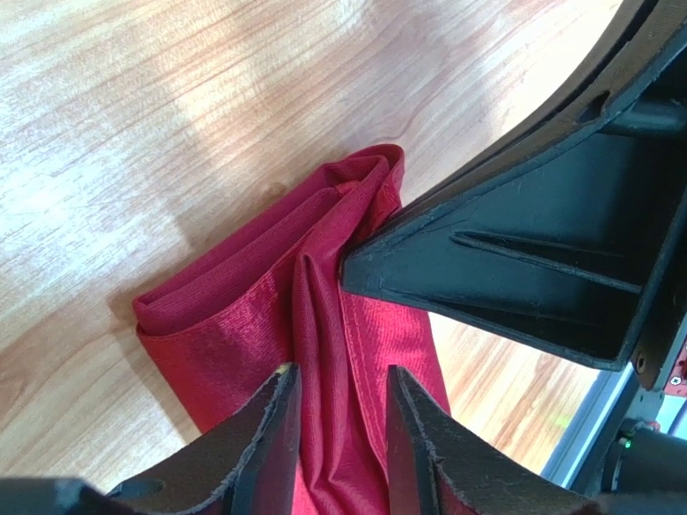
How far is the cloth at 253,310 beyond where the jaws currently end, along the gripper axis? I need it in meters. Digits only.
0.021
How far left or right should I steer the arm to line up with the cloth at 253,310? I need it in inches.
left 1.0
